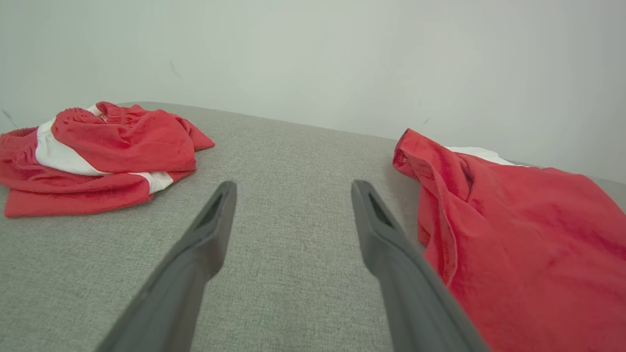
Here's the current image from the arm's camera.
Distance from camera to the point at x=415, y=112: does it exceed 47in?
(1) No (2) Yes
1
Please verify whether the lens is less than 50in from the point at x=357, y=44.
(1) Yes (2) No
1
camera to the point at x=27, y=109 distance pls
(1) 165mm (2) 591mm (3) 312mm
2
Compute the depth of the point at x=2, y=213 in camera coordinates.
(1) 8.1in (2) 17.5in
1
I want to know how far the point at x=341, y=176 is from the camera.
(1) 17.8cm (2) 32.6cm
2
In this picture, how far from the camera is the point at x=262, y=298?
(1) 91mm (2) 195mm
2
